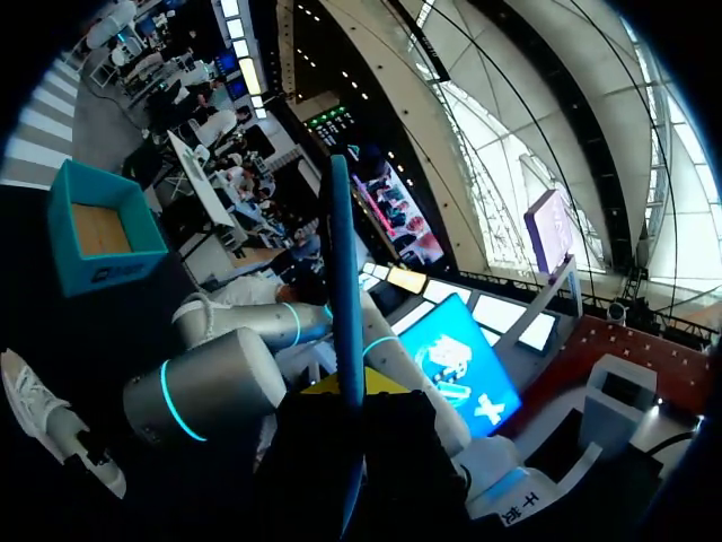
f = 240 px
Work out how far the spot at pixel (373, 217) is from the camera's viewpoint. [m]

6.2m

Camera distance of the spot at pixel (178, 234) (m)?

2.1m

Camera-wise, the spot at pixel (368, 112) or the spot at pixel (517, 186), which is closer?

the spot at pixel (517, 186)

the depth at the spot at pixel (474, 163) (m)?

4.7m

Measure how far the spot at pixel (178, 234) and the spot at pixel (498, 384) are from each other. [m]

3.3m

For this image, determine the depth of the spot at pixel (498, 384). [m]

1.3m

Roughly how far is the spot at pixel (474, 163) from the spot at pixel (225, 212) in the actual scene (m)?

5.2m

